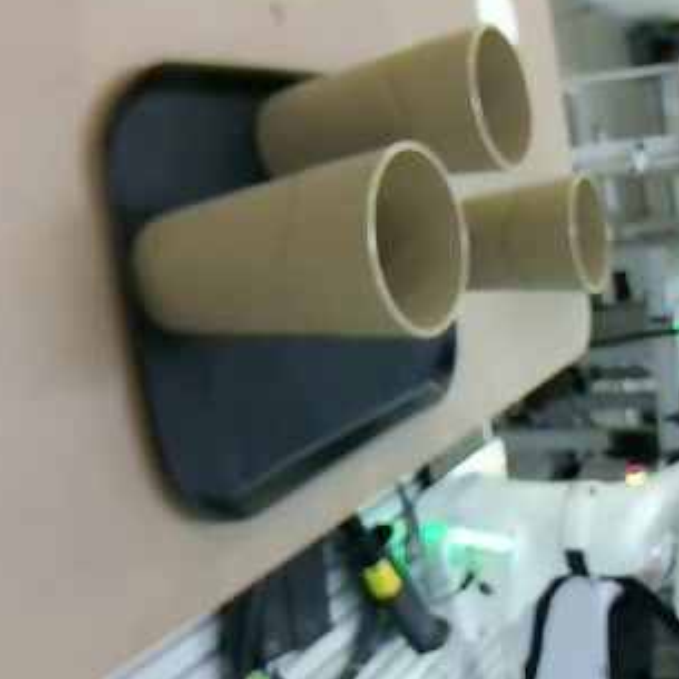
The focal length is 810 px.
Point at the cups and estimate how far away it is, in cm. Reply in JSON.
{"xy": [326, 245], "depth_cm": 32.7}
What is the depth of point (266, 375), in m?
0.498
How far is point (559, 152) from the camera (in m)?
0.989
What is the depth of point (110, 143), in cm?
38.0
